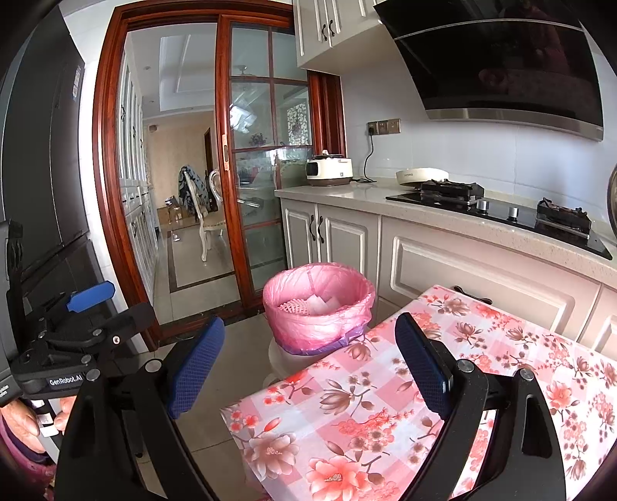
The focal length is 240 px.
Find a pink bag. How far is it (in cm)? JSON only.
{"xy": [300, 334], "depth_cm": 44.2}
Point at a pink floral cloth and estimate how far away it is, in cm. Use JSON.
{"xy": [348, 428], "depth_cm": 27.2}
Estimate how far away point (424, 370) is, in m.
0.080
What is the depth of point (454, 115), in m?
0.810
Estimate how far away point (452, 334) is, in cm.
42.3
